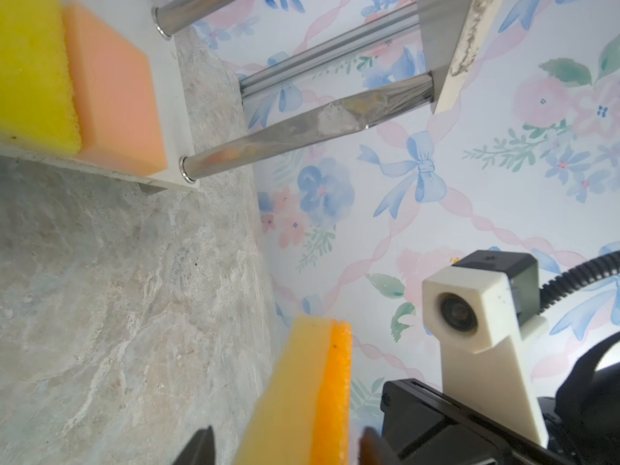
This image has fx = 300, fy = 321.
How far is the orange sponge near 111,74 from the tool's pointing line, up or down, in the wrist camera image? 0.110 m up
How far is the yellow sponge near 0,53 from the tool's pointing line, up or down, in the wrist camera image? 0.115 m up
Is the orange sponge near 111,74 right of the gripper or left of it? left
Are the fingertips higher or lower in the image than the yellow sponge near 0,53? lower
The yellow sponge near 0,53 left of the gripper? yes
